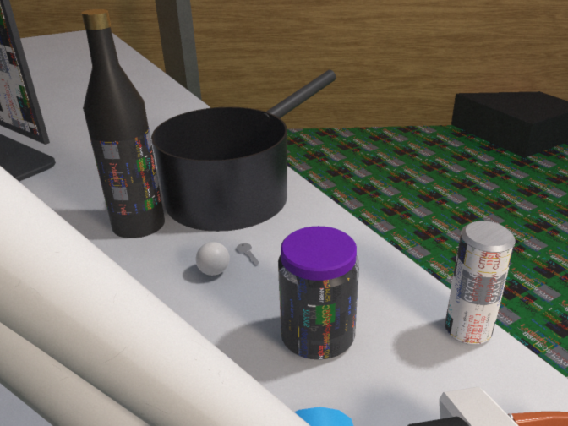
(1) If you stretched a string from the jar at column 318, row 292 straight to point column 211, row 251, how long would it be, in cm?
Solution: approximately 20.5 cm
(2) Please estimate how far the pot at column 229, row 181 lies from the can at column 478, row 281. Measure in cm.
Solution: approximately 36.2 cm
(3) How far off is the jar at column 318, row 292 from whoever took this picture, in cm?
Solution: approximately 51.6 cm
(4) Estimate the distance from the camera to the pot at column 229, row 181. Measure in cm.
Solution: approximately 74.3 cm
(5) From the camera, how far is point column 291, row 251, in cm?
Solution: approximately 53.2 cm
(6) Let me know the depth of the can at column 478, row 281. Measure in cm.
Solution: approximately 53.2 cm
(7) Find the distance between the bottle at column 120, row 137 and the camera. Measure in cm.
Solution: approximately 69.8 cm
